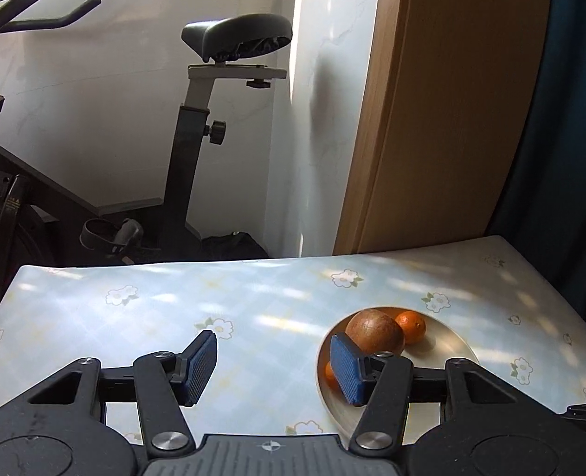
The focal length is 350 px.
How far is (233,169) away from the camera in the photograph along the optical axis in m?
1.059

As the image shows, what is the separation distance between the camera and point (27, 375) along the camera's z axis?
280 millimetres

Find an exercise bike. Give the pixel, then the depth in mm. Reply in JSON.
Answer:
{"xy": [39, 184], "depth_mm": 622}

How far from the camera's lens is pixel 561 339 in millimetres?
410

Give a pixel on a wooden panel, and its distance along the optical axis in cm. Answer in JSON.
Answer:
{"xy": [441, 96], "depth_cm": 43.5}

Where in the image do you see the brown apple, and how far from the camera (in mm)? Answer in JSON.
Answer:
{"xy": [374, 331], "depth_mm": 329}

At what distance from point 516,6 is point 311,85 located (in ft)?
1.480

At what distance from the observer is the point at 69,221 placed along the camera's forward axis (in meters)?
0.688

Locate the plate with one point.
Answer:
(455, 351)

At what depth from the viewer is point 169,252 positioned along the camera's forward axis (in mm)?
824

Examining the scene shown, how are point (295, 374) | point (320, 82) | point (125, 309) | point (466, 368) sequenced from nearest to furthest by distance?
point (466, 368)
point (295, 374)
point (125, 309)
point (320, 82)

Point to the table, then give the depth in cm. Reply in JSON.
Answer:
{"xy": [186, 305], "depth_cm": 40.9}

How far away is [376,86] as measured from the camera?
440mm

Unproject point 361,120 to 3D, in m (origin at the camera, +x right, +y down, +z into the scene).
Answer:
(0.102, -0.175, 0.491)

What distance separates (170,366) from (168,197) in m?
0.706

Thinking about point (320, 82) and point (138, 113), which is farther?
point (138, 113)

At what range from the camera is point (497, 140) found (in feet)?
1.677

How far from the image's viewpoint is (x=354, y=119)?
0.529m

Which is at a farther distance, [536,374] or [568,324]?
[568,324]

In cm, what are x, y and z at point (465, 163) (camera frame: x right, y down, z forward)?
(28.9, -12.6, 52.1)

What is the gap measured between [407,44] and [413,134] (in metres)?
0.131

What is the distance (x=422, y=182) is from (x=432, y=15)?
0.852 ft
